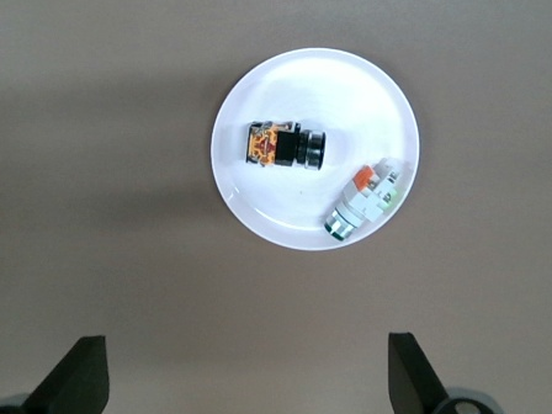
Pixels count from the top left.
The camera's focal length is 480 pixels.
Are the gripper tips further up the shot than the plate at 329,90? No.
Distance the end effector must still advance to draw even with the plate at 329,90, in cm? 27.3 cm.
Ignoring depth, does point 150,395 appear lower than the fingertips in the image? Yes.
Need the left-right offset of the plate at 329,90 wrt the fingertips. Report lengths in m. Right 0.059 m.
